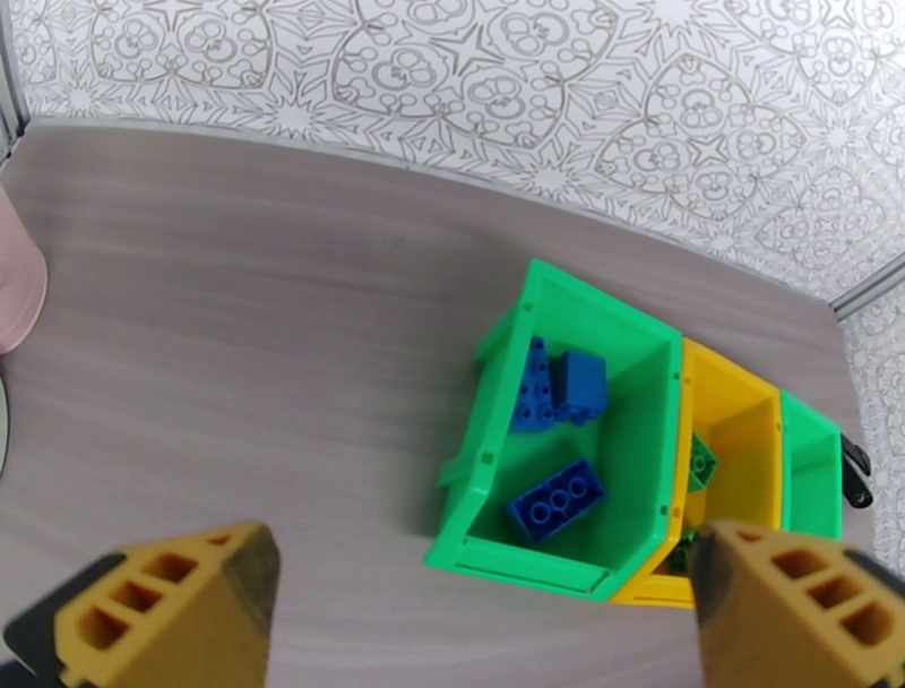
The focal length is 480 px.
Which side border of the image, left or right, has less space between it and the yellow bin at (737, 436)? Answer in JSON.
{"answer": "right"}

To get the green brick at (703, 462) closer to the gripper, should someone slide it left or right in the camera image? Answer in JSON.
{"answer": "left"}

